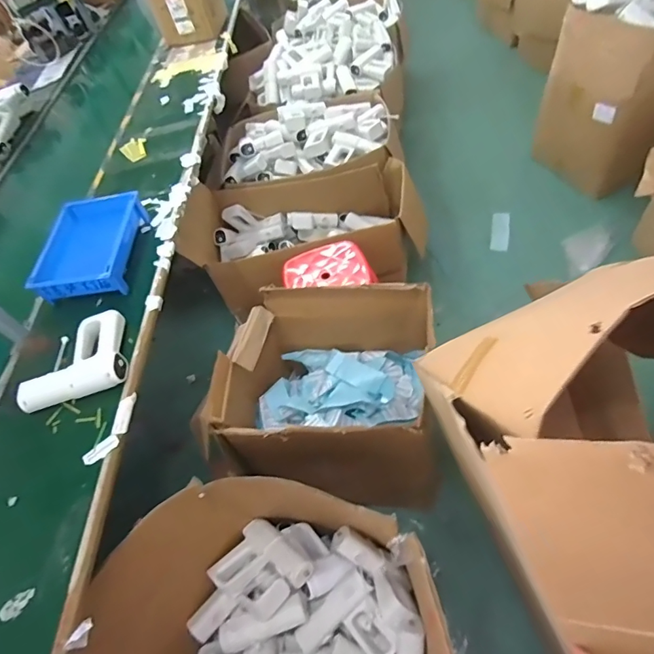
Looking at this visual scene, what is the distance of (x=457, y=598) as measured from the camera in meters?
1.267

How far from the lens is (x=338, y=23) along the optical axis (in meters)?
2.223

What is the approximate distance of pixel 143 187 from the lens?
1.343 metres

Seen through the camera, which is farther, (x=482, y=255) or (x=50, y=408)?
(x=482, y=255)

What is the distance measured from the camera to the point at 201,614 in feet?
3.444

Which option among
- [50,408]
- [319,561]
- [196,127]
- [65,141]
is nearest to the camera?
[50,408]

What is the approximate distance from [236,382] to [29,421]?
1.578 ft

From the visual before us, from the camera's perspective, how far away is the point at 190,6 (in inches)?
70.26

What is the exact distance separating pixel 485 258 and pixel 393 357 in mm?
767

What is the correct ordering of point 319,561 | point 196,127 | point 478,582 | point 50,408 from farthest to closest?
point 196,127, point 478,582, point 319,561, point 50,408

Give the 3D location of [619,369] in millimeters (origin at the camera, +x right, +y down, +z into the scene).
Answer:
(620, 90, 958)

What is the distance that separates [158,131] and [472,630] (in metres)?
1.792

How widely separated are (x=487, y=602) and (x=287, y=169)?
158.8cm

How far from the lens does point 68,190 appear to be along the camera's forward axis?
6.676 ft

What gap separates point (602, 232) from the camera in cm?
170.5

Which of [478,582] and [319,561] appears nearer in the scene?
[319,561]

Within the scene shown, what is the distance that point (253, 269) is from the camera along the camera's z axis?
159.5 cm

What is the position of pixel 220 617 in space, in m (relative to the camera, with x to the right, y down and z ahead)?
(-0.250, 0.687, 1.070)

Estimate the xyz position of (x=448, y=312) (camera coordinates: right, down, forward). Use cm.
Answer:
(47.0, -5.5, 174.9)

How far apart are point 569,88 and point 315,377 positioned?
144.1cm

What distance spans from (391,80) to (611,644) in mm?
2021

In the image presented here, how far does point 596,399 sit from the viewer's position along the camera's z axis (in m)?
0.983

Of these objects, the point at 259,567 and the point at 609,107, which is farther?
the point at 609,107
